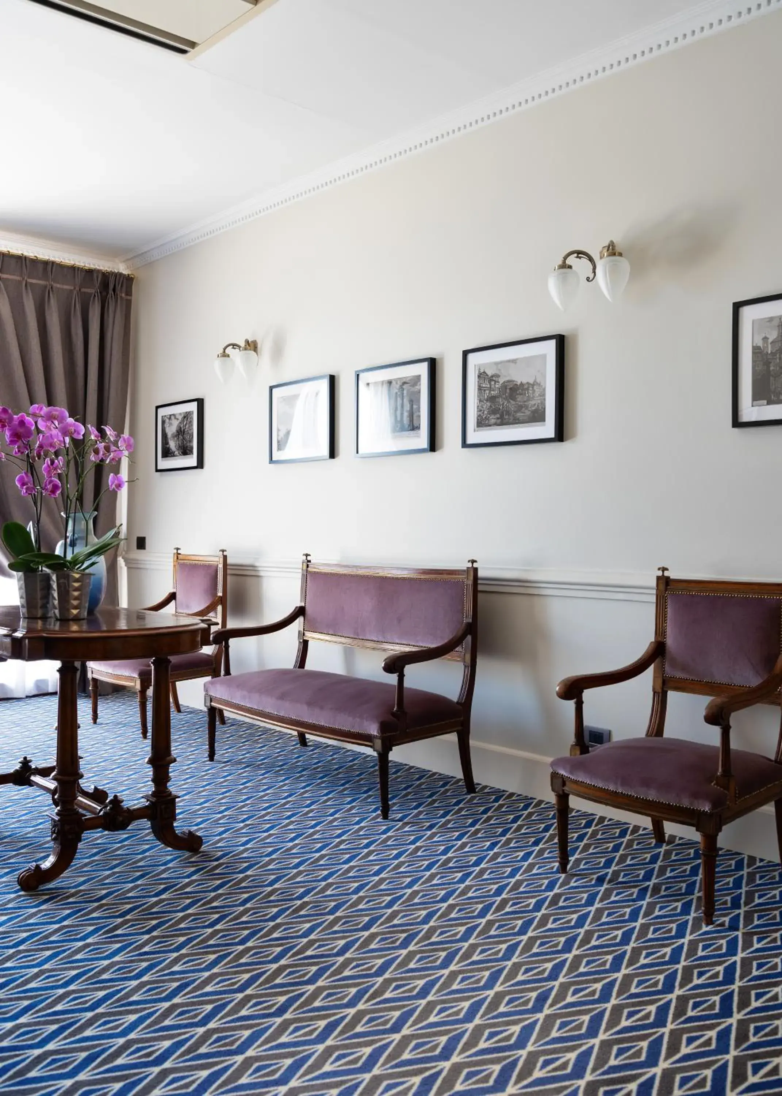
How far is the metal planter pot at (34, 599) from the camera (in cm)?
345.3
